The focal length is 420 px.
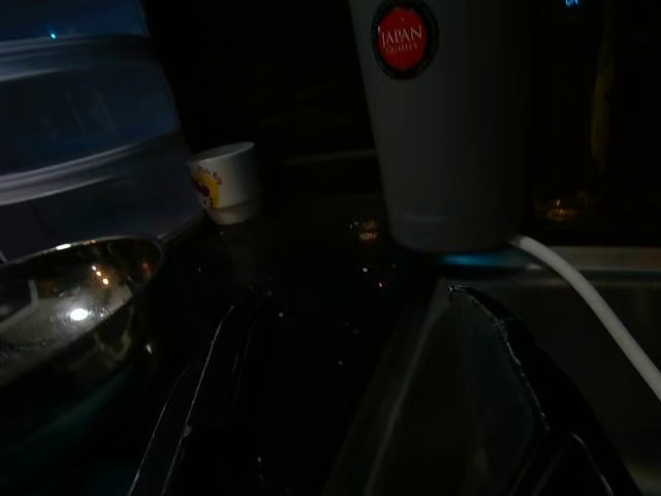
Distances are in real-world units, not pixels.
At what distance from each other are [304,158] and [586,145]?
300mm

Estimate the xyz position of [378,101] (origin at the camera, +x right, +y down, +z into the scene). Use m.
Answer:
(0.036, -0.101, 0.308)

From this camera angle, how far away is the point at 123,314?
0.622 feet

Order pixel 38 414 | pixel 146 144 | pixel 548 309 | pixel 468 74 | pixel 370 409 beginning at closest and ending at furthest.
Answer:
pixel 38 414
pixel 370 409
pixel 468 74
pixel 548 309
pixel 146 144

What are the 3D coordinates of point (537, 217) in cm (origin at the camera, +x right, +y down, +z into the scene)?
(17.9, -1.9, 35.7)

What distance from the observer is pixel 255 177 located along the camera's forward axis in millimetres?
498

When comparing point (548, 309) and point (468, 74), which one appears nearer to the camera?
point (468, 74)

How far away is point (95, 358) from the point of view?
177 mm

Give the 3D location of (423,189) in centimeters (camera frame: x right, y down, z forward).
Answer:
(7.1, -3.7, 31.3)

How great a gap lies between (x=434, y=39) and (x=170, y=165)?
1.080 feet

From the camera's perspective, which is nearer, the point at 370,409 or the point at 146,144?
the point at 370,409

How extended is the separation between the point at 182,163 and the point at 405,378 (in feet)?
1.191

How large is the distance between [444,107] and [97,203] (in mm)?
350

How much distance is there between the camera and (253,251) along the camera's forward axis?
41.8 centimetres

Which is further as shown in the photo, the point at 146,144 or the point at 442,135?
the point at 146,144

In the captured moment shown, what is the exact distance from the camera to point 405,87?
0.282 metres

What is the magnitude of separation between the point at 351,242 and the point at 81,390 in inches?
10.26

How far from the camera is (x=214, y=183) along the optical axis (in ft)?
1.569

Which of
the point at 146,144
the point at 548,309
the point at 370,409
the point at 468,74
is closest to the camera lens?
the point at 370,409

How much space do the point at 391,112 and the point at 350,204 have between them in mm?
189

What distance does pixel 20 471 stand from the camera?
169 millimetres

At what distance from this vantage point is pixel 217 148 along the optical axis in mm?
538

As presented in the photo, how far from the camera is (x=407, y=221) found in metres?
0.337
